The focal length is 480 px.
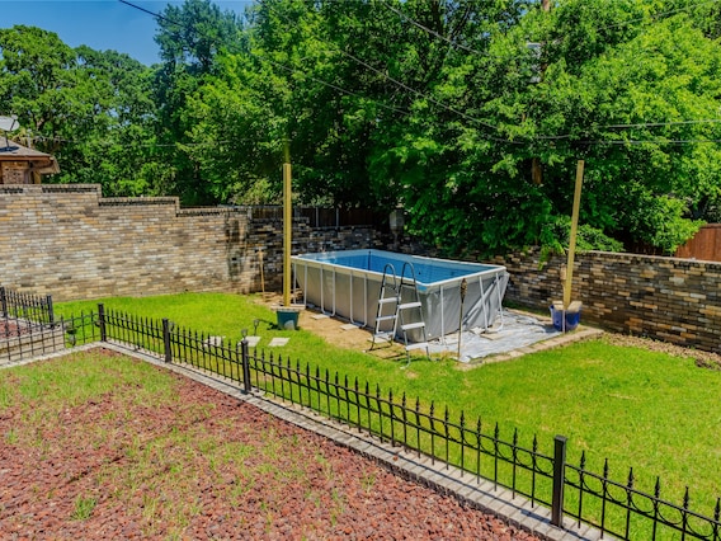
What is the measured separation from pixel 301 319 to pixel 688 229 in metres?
10.4

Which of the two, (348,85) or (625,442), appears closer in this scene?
(625,442)

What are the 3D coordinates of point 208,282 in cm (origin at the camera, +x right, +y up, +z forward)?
(-452, -36, 1425)

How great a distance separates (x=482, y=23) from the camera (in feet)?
42.9

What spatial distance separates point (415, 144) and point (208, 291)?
290 inches

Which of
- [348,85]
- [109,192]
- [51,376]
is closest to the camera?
[51,376]

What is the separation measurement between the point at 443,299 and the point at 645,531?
604 cm

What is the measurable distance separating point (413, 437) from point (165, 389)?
10.9 feet

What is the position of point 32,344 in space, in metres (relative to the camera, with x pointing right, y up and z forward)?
(-5.38, -1.22, 7.87)

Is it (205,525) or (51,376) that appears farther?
(51,376)

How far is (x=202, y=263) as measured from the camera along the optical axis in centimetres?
1411

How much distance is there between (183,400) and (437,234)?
9.32m

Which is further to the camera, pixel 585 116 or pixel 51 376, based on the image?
pixel 585 116

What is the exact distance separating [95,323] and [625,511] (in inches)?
327

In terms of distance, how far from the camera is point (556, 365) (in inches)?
315

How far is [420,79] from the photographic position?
1358 cm

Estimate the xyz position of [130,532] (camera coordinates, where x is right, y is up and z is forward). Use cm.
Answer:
(-175, -199, 363)

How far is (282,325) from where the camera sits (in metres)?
10.3

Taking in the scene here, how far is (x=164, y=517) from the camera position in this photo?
3.81 m

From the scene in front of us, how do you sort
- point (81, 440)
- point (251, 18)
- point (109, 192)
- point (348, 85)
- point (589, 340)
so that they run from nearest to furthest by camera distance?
point (81, 440)
point (589, 340)
point (348, 85)
point (109, 192)
point (251, 18)

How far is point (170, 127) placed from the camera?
29349 millimetres

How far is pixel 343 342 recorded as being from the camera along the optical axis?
31.5ft

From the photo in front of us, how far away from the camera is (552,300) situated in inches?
458
